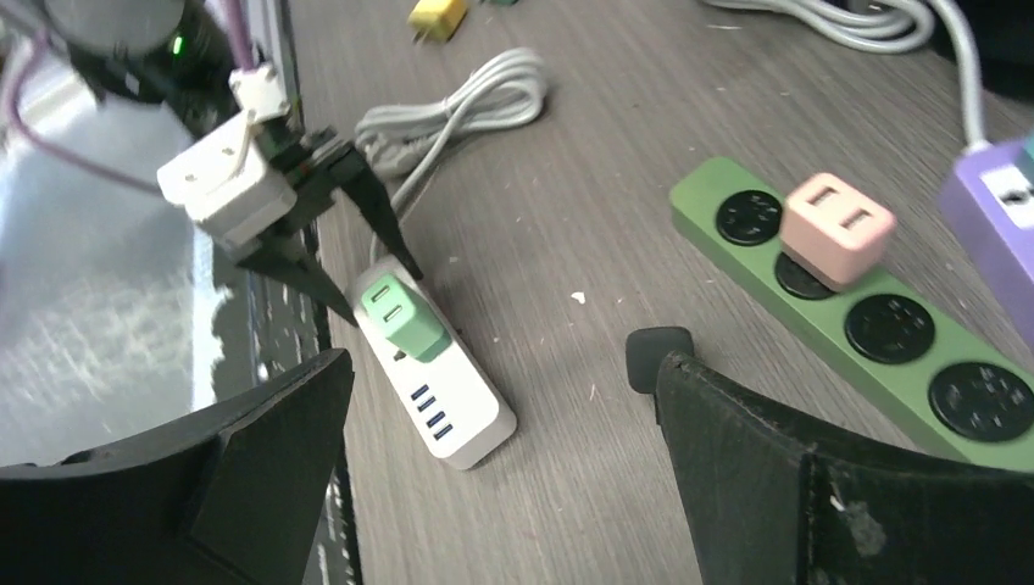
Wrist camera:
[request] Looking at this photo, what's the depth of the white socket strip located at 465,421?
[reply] The z-distance from the camera to the white socket strip located at 465,421 is 30.1 cm.
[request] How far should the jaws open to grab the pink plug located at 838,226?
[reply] The pink plug located at 838,226 is roughly 4.9 cm across.
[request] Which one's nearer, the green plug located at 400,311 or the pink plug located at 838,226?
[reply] Between the green plug located at 400,311 and the pink plug located at 838,226, the one closer to the camera is the pink plug.
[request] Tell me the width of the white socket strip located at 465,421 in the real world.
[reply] The white socket strip located at 465,421 is approximately 5.2 cm in width.
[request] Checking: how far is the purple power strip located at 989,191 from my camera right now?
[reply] The picture puts the purple power strip located at 989,191 at a depth of 25.8 cm.
